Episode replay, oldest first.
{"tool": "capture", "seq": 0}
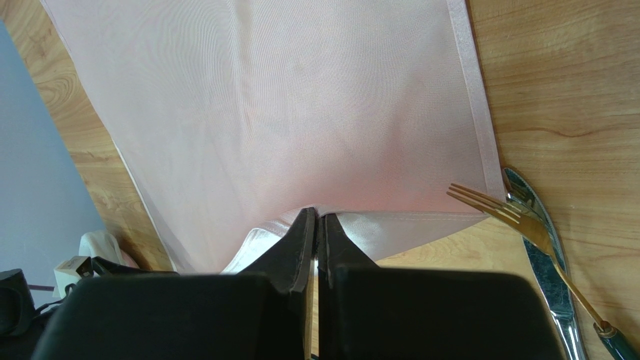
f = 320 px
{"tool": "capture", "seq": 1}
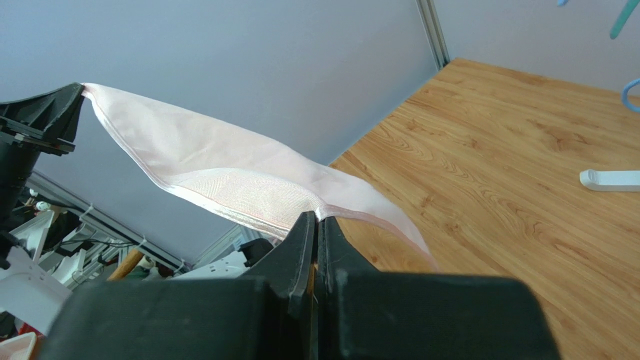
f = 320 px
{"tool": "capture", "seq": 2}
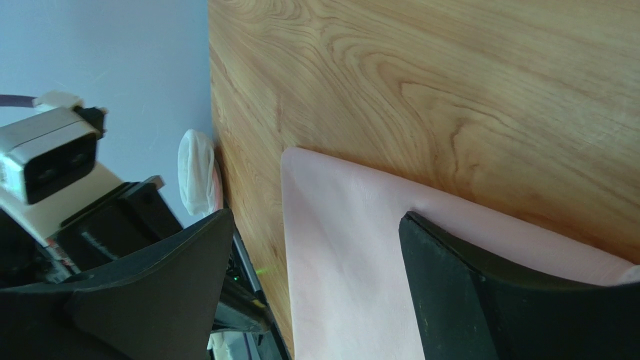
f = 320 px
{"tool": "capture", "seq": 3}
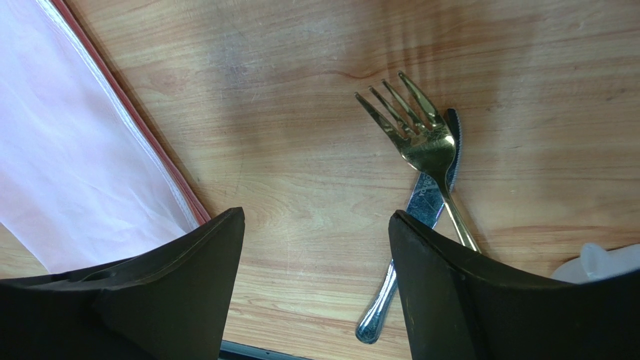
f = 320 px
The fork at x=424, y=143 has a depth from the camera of 5.6 in.
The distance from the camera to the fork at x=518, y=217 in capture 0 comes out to 7.0 in.
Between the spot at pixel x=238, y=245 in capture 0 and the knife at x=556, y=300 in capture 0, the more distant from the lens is the spot at pixel x=238, y=245 in capture 0.
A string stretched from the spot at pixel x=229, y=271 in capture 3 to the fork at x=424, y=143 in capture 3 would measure 3.9 in.
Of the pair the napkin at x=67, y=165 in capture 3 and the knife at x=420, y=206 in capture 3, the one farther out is the napkin.
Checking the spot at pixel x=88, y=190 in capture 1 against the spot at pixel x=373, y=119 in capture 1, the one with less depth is the spot at pixel x=88, y=190 in capture 1.
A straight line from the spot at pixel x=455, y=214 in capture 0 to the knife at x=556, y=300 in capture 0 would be 2.8 in long.
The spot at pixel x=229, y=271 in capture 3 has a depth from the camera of 5.0 in.
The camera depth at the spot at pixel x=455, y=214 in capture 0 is 7.9 in.
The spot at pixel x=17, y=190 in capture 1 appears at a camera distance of 16.6 in.
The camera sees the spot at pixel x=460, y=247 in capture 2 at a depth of 3.8 in.
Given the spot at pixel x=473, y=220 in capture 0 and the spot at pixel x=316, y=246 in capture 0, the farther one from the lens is the spot at pixel x=473, y=220 in capture 0.
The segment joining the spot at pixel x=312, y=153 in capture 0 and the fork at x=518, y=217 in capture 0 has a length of 5.6 in.
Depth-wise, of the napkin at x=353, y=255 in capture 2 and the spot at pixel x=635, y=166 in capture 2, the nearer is the spot at pixel x=635, y=166 in capture 2.
